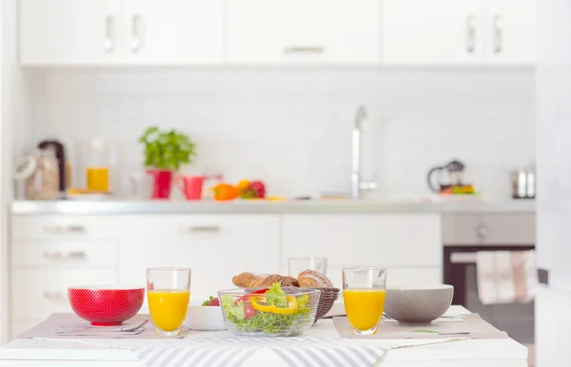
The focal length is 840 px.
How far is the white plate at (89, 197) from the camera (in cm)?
364.5
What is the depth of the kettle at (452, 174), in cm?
381.2
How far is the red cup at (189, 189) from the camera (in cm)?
372.7
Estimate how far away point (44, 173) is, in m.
3.664
